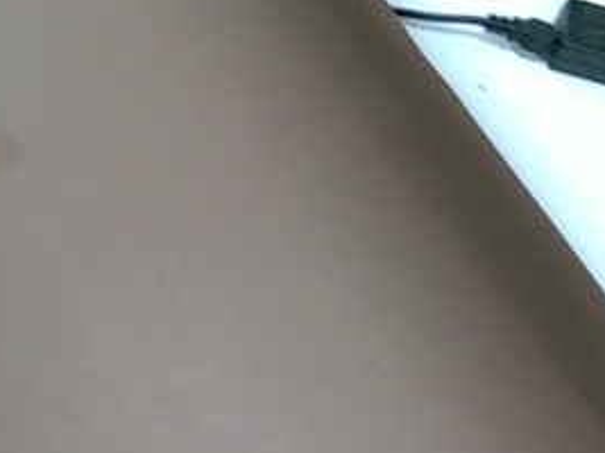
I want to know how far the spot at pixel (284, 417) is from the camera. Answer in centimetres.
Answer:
~49.1cm
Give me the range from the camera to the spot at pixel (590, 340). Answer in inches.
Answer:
~21.0in
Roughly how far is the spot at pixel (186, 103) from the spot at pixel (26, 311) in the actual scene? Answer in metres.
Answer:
~0.166m
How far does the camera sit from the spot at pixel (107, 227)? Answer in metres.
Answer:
~0.528m
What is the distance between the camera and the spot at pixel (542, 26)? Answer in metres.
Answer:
~0.620m
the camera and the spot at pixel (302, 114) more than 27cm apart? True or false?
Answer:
True
